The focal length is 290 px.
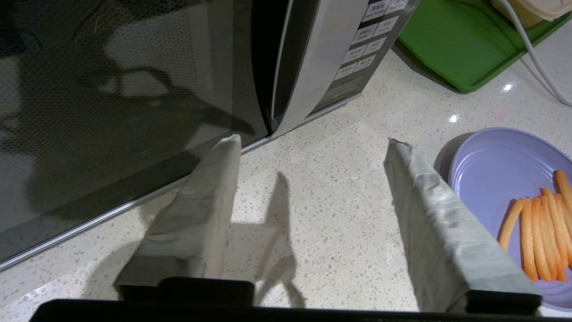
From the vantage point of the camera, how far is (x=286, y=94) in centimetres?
19.9

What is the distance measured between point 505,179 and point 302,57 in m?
0.329

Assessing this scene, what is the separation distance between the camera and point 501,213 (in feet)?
1.056

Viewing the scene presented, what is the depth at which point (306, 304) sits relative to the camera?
251mm

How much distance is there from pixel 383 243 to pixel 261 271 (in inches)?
4.93

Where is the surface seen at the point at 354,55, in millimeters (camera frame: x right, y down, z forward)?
(56, -88, 237)

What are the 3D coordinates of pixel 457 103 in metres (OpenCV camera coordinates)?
(0.238, -0.081, 0.398)

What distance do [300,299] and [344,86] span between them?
0.663 feet

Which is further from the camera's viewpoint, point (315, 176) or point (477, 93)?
point (477, 93)

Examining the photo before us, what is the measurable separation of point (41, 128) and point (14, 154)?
21 mm

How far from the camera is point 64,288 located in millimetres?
224

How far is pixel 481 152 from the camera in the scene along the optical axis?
35.1 cm

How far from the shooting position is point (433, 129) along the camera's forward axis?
0.370 metres

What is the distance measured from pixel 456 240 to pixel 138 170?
0.689ft

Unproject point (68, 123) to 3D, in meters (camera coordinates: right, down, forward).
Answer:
(-0.109, -0.019, 0.142)

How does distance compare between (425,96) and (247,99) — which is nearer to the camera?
(247,99)

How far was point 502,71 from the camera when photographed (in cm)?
42.7

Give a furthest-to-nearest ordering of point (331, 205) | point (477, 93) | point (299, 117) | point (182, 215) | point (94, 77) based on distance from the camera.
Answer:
point (477, 93), point (331, 205), point (299, 117), point (94, 77), point (182, 215)

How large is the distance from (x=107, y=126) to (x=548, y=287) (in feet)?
1.351

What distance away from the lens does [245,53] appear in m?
0.178

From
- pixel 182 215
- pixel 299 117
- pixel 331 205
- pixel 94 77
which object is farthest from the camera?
pixel 331 205

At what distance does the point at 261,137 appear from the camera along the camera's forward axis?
0.959 ft

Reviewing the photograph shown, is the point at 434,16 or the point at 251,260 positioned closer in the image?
the point at 251,260
